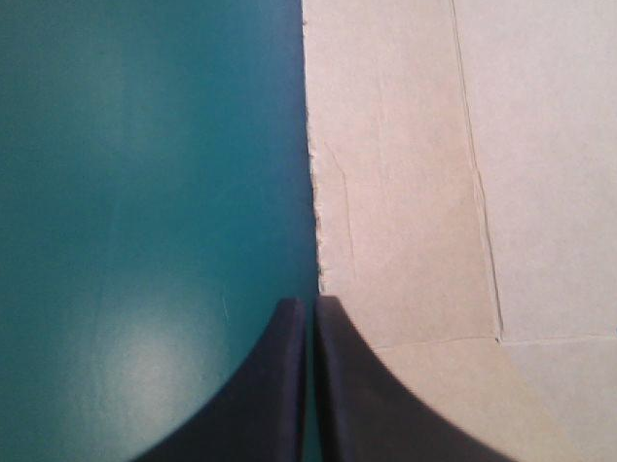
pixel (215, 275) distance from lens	276 millimeters
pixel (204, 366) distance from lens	269 millimeters
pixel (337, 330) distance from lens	98 millimeters
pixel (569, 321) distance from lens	257 millimeters
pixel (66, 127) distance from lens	300 millimeters
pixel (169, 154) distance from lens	291 millimeters
